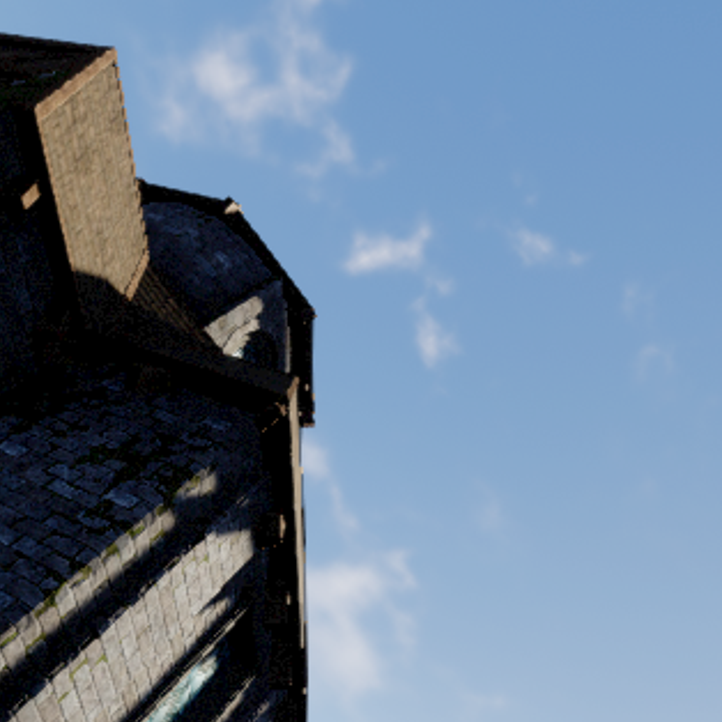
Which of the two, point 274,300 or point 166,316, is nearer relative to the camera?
point 166,316

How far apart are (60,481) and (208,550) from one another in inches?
65.1

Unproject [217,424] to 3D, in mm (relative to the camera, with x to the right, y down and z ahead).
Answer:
(-1656, 760, 8282)

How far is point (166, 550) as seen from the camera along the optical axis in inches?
289

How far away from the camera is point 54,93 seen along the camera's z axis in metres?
8.36

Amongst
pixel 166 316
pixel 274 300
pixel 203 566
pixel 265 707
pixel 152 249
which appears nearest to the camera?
pixel 203 566

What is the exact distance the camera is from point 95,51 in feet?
35.3

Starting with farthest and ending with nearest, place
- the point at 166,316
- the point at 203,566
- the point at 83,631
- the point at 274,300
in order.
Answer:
the point at 274,300, the point at 166,316, the point at 203,566, the point at 83,631

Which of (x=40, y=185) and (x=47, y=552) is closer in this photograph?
(x=47, y=552)

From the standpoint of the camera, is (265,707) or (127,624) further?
(265,707)

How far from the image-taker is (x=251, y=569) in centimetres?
907

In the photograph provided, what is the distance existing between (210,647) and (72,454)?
2805 millimetres

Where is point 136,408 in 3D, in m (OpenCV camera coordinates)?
(-2.64, 0.60, 8.54)

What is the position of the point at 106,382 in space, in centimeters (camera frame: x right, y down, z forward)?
(-314, 32, 901)

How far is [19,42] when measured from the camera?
449 inches

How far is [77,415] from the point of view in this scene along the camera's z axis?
840 cm

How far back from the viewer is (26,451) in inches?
306

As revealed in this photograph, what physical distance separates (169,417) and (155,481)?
116 cm

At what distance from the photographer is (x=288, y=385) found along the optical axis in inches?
380

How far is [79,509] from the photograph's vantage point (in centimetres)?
701

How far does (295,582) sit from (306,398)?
717 centimetres

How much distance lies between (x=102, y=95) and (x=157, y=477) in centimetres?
575

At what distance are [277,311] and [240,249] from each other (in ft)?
4.64
